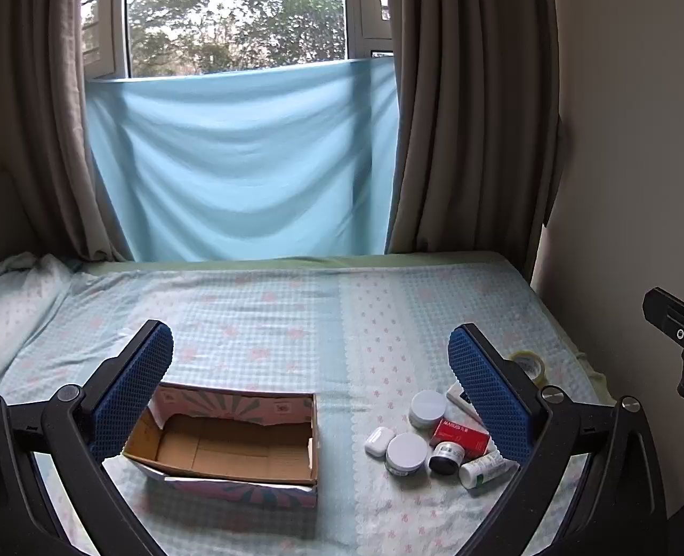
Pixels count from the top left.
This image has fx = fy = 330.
> Quick one: depth of the point at (171,215) in centimetres? Leave out the unit.
114.5
> Does the blue cloth at (237,172) sit beyond the 70cm mark from the camera?
Yes
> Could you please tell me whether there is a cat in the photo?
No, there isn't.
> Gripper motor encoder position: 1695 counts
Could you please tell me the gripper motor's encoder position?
1695 counts
> Based on this photo, what's the distance between the bed at (258,310) and the point at (207,44) in centimetres? Leave out the unit.
94.1
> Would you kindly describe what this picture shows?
Two black gripper fingers with blue pads reach over a bed with a patterned cover, where an open cardboard box sits on the left and a group of small containers and a red box lie on the right, in front of a curtained window partly covered by a blue cloth.
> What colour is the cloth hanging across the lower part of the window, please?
Light blue
> Check: the bed at (258,310) nearer than 60cm to camera?
No
